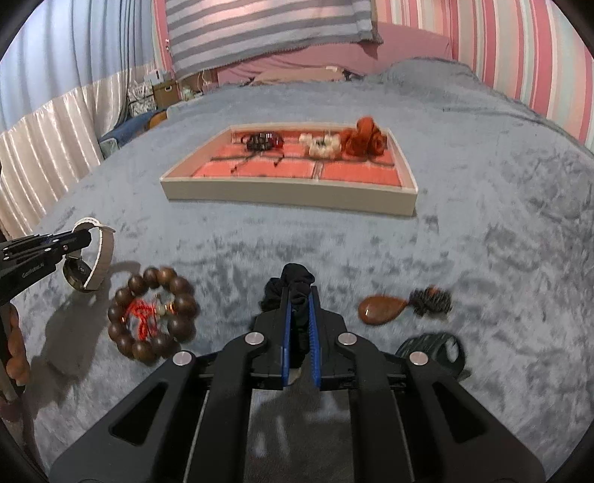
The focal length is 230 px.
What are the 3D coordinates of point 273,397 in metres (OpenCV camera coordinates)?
(-0.015, 0.101, 0.125)

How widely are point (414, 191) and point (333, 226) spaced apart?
3.76 inches

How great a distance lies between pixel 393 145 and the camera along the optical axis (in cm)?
33.7

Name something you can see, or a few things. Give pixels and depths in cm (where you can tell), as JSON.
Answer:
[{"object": "dark green ornament", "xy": [435, 347]}, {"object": "brown teardrop pendant", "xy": [383, 309], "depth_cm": 16.0}, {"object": "black braided bracelet", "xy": [292, 291]}, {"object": "striped blanket", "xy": [267, 32]}]

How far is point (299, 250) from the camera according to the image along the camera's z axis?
21.2 centimetres

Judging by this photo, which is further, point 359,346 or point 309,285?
point 309,285

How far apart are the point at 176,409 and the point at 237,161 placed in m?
0.376

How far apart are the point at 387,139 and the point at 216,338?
1.377 feet

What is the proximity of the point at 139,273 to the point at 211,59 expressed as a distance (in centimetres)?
201.1

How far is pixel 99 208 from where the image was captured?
321 mm

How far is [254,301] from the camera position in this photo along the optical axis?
17.6 cm

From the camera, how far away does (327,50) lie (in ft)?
4.310

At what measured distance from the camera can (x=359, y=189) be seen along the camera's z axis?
0.746 ft

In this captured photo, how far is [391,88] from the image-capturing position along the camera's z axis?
1036 mm

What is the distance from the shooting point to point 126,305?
0.548ft

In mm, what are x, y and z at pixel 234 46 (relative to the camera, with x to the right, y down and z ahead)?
(-501, -1548, 1311)

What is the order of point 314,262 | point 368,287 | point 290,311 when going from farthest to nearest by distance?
point 314,262, point 368,287, point 290,311

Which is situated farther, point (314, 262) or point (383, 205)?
point (383, 205)
